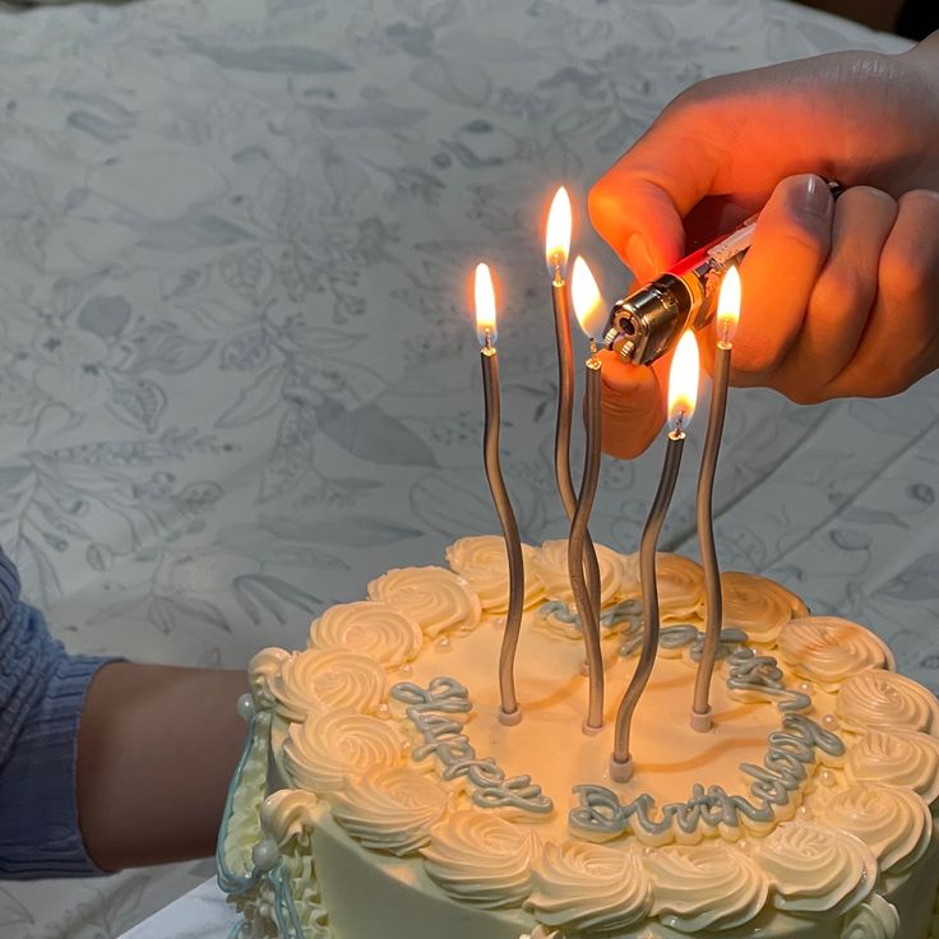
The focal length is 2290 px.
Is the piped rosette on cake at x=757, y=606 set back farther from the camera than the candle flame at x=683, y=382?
Yes.

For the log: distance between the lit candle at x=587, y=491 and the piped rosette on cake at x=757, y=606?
It comes to 92 millimetres.

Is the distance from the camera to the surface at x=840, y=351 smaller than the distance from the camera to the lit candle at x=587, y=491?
No.

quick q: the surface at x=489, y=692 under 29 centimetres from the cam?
No.

